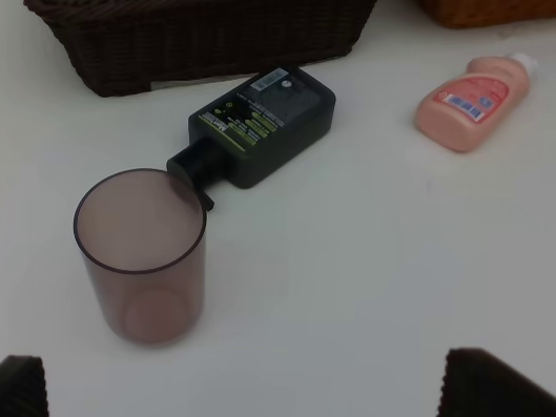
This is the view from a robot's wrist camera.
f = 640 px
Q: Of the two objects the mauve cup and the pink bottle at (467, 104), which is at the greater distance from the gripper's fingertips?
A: The pink bottle
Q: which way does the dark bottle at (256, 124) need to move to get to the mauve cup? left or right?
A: Left
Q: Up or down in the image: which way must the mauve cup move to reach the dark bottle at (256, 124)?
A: Up
